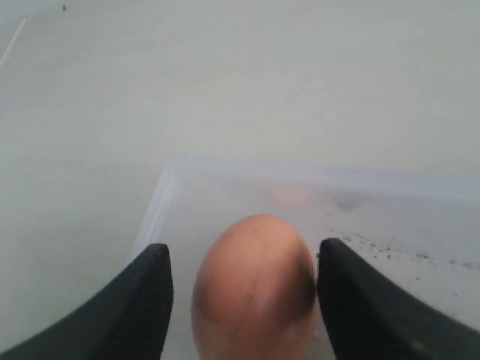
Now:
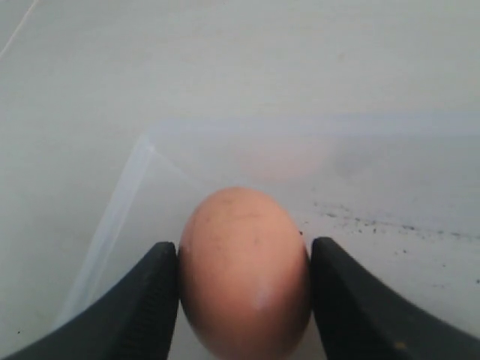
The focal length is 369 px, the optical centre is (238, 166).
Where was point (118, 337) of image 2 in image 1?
on the gripper
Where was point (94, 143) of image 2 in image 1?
[88, 185]
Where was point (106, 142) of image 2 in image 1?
[100, 184]
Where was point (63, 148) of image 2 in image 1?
[60, 189]
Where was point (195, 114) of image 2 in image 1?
[177, 158]
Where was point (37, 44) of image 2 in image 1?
[31, 87]
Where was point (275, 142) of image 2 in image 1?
[245, 185]
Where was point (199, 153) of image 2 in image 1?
[182, 195]
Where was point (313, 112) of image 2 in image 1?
[276, 158]
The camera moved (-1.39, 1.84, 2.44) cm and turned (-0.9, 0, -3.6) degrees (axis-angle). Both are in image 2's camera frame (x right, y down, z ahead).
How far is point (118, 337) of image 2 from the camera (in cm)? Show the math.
Match in image 1: it moves with the camera, so can't triangulate
Estimated depth ~ 6.8 cm
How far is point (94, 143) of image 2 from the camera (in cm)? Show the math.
Match in image 1: (88, 185)
Lens distortion: small
With the camera's turn undone = (88, 185) rotated by (0.9, 0, 3.6) degrees = (87, 170)
Parallax in y = 170 - 143 = 27 px
Pixels from centre = 170 - 166 = 4 px
Depth = (focal length * move down - pixels from centre * move ahead) / parallax = (369 * 1.84 - 4 * 2.44) / 27 = (678.96 - 9.76) / 27 = 669.2 / 27 = 24.8 cm
